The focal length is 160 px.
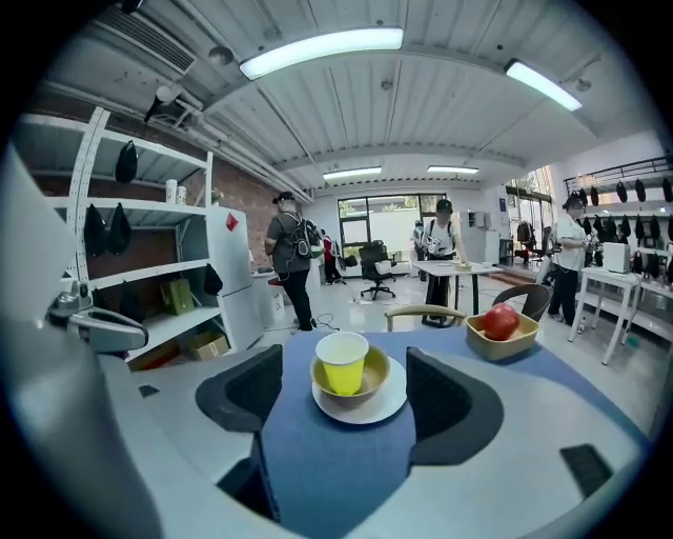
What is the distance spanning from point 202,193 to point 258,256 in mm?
1667

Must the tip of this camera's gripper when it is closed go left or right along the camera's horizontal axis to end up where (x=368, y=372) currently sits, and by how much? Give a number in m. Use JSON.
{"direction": "right", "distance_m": 0.056}

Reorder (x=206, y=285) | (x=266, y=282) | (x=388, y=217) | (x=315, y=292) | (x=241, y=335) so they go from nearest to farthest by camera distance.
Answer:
(x=206, y=285) < (x=241, y=335) < (x=266, y=282) < (x=315, y=292) < (x=388, y=217)

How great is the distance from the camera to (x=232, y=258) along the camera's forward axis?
141.8cm

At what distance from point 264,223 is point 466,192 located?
572.0 cm

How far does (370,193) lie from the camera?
4.545 metres

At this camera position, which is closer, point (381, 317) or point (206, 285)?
point (206, 285)

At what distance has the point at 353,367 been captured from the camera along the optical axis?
0.632 ft

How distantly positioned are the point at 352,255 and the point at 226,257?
3953 millimetres

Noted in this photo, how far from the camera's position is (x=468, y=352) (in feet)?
0.865

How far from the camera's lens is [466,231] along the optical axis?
3.823 meters

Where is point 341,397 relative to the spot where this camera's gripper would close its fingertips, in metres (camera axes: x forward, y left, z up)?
(0.072, -0.009, -0.114)

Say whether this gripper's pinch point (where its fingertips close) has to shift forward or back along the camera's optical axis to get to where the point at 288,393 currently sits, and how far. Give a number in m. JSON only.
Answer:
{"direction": "forward", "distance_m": 0.121}

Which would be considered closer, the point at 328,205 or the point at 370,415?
the point at 370,415

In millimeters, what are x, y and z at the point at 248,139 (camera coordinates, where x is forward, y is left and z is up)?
(1912, 1467, 2128)

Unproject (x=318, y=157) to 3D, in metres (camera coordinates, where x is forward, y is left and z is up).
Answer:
(2.726, 0.426, 2.250)

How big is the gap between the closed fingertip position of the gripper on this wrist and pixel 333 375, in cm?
12.6

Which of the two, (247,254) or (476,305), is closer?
(476,305)

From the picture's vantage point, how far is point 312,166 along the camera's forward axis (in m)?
3.190

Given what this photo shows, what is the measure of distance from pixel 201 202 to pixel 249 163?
57.07 inches

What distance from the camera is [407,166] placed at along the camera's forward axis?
11.046 ft

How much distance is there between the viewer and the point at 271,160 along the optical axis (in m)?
2.697

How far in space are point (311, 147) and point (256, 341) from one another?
10.720 feet

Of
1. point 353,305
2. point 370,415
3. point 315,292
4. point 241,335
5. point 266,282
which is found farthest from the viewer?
point 315,292

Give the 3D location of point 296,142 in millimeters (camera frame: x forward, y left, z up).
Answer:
(2269, 760, 2243)

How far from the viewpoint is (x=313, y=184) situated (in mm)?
4249

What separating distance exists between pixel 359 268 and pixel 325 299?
2.009 metres
